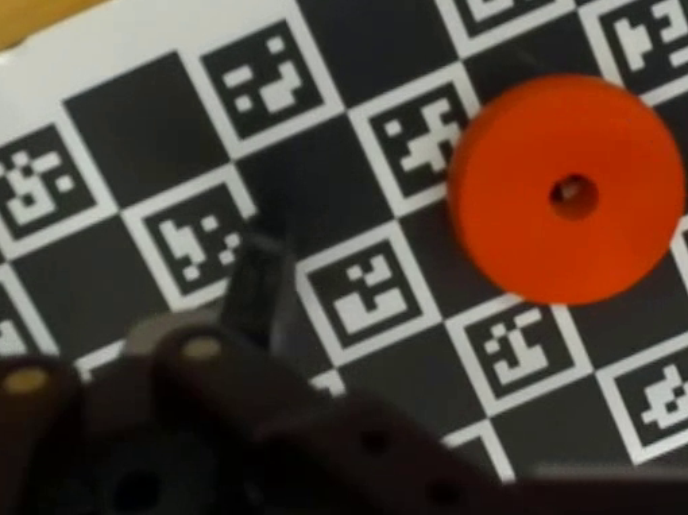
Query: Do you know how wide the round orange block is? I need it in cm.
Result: 3.7
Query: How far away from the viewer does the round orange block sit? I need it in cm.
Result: 16.1
